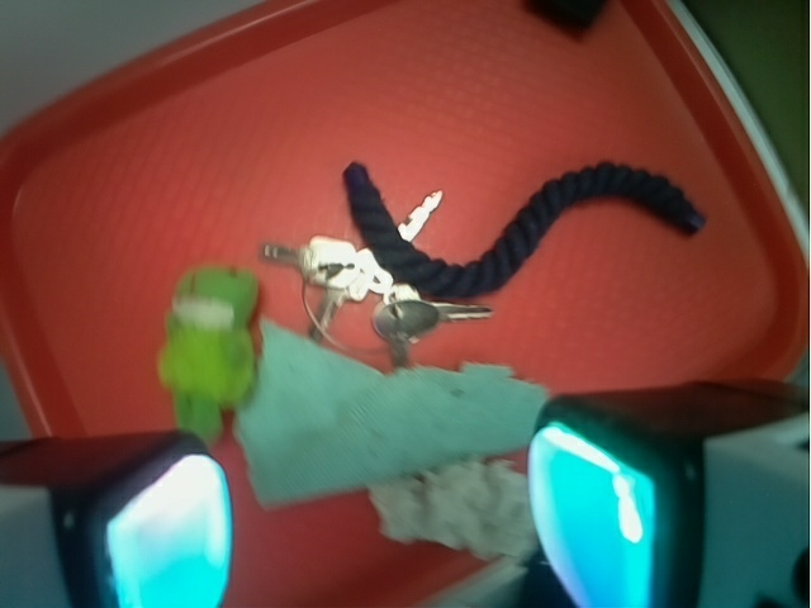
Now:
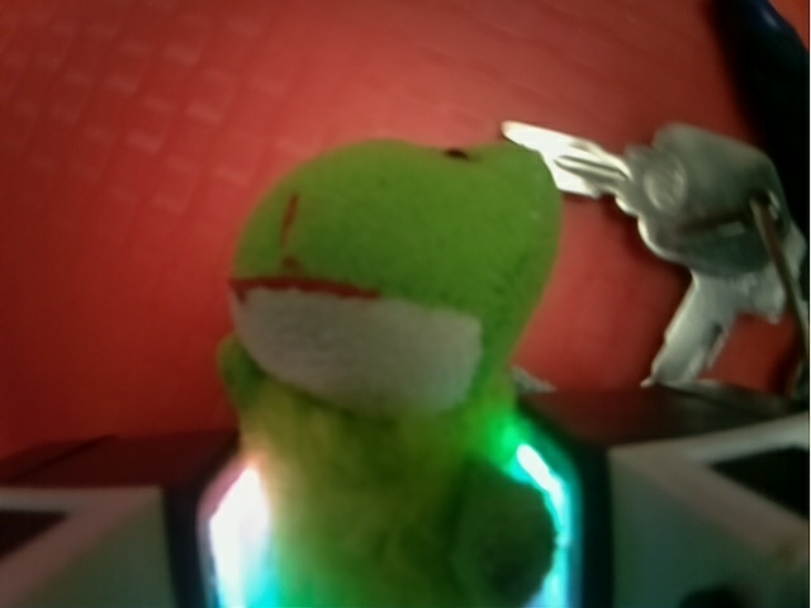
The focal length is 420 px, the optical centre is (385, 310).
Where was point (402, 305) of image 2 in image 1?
[205, 298]
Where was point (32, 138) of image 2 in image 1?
[105, 254]
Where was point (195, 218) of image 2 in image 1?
[161, 279]
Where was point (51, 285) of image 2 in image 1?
[113, 302]
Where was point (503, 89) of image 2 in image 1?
[259, 231]
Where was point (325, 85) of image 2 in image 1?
[201, 234]
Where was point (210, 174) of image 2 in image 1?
[165, 264]
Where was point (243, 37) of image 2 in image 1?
[175, 220]
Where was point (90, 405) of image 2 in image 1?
[126, 342]
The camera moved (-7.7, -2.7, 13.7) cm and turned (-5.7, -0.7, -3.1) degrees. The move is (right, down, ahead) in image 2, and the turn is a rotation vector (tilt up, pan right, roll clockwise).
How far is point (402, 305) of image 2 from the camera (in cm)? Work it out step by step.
In image 1: (205, 298)
Lens distortion: small
With the camera's turn undone = (205, 298) rotated by (5.7, 0.7, 3.1) degrees = (212, 246)
Shift in x = 212 − 402 = -190 px
Pixels from centre = 212 − 385 = -173 px
Depth = (focal length × move right − pixels from centre × move ahead) ÷ shift = (420 × (-7.7) − (-173) × 13.7) ÷ (-190) = (-3234 − (-2370.1)) ÷ (-190) = -863.9 ÷ (-190) = 4.5 cm
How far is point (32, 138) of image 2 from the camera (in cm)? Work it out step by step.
In image 1: (105, 254)
Lens distortion: too large to triangulate
Depth by eye ≈ 6.4 cm
